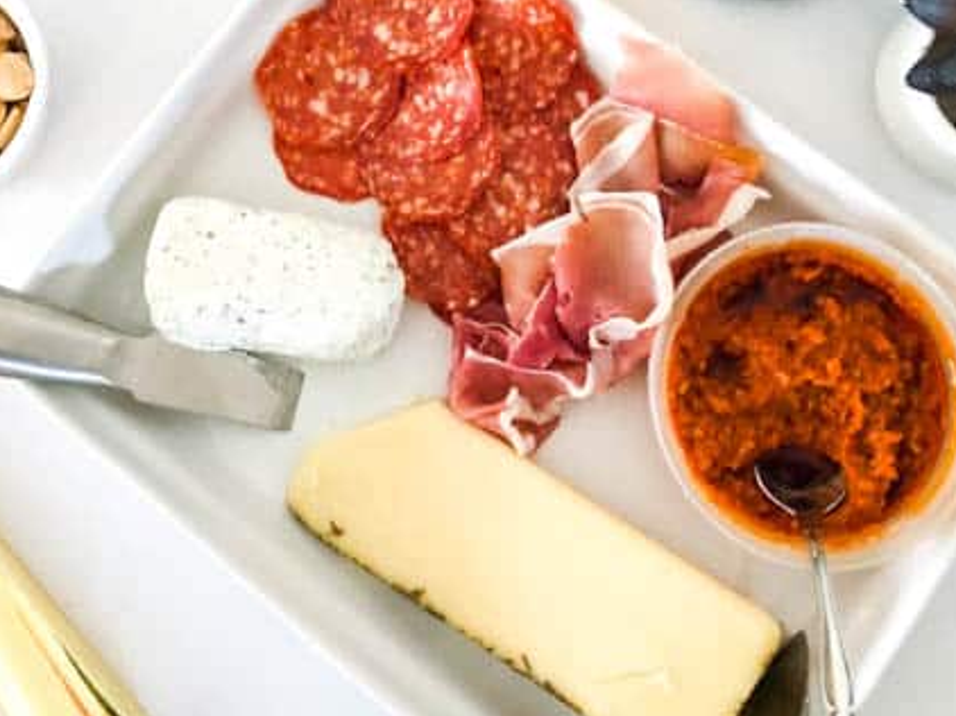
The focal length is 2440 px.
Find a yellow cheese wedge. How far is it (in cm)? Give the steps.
Position in the image: (542, 578)
Edge pixels: (320, 442), (741, 705)
Size in pixels = √((741 − 320)² + (705 − 442)²) = 496 px
Physical size ≈ 16.5 cm
Distance = focal length × physical size ÷ size in pixels = 2440 × 16.5 ÷ 496 = 81.2 cm
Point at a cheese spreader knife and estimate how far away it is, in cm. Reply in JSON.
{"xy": [96, 354], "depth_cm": 80.5}
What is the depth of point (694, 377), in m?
0.817
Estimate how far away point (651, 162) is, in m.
0.834
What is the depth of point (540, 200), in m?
0.852
